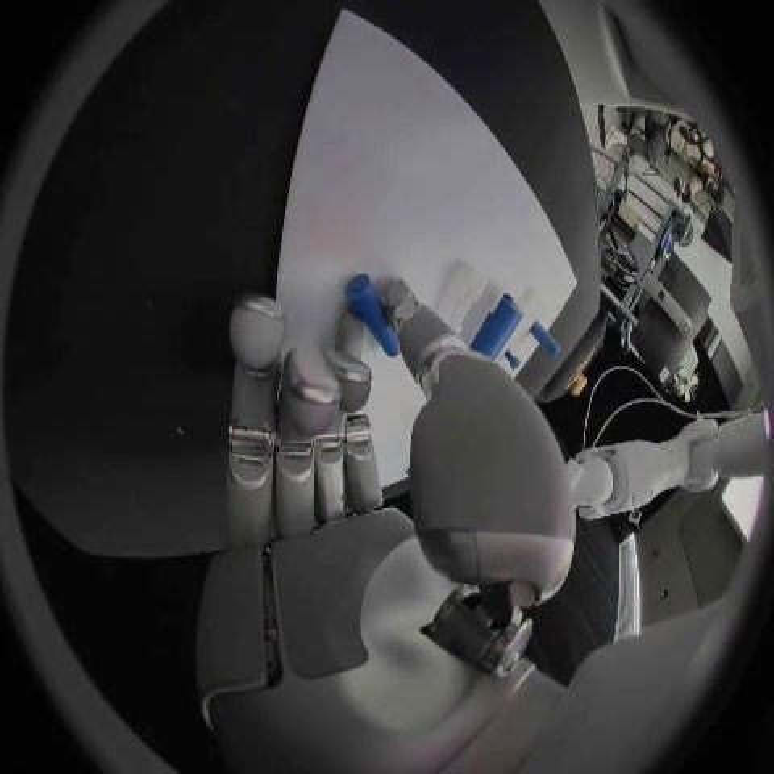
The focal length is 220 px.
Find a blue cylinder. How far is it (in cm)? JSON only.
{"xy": [363, 302], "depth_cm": 11.4}
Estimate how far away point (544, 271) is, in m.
0.190
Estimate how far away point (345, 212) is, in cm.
9.0
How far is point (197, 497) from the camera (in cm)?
16.6
